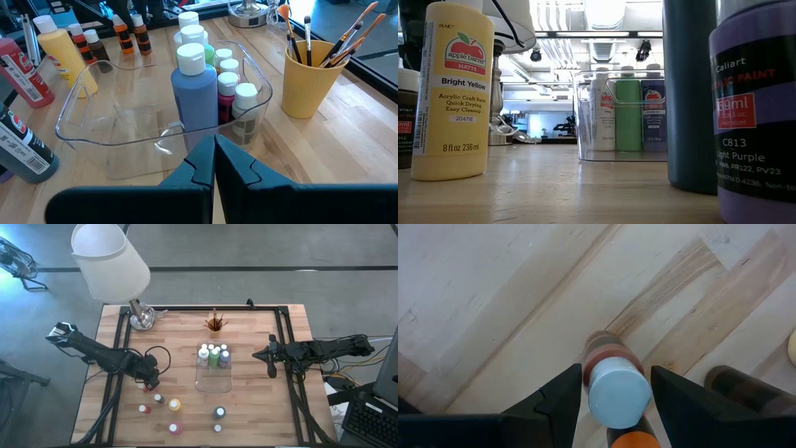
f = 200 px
Image vertical correction to aim the fingers at the dark brown bottle located at (746, 389) = down
the pale-capped bottle located at (612, 386) distance (gripper tips) = 2.8 cm
the dark brown bottle located at (746, 389) sideways correction = 9.7 cm to the right
the dark brown bottle located at (746, 389) forward separation from fingertips along the approach axis = 2.8 cm
